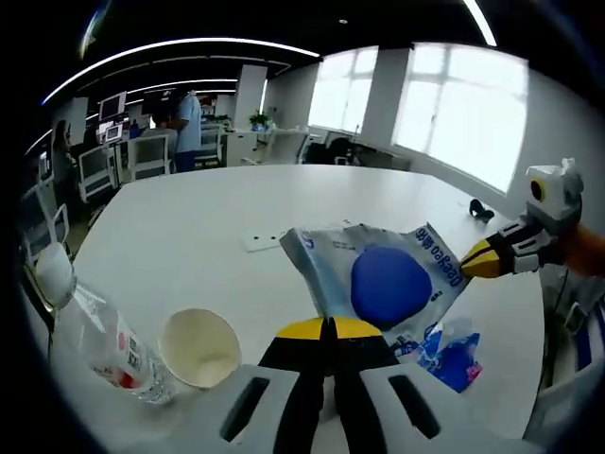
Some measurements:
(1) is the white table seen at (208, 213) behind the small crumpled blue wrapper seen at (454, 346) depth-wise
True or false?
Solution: true
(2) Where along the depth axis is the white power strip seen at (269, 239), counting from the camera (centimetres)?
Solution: approximately 38 centimetres
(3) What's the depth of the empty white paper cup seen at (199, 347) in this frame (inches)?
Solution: approximately 6 inches
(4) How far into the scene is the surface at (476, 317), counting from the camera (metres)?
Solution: approximately 0.27 metres
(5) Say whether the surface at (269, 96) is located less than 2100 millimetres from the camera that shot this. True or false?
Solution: false
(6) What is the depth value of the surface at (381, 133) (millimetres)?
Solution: approximately 2608 millimetres
